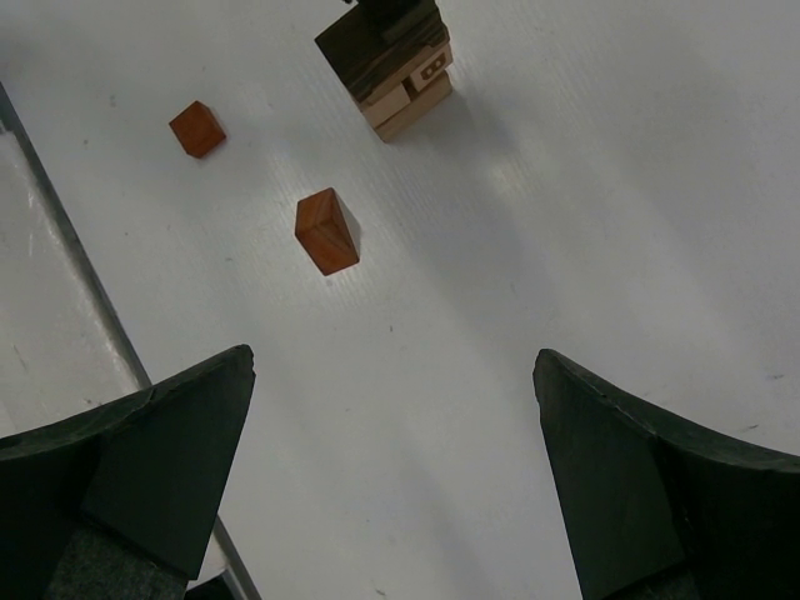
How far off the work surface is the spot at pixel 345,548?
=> 0.0 centimeters
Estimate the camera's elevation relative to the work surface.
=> 34.4 centimeters
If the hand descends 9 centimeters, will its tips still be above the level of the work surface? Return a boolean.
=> true
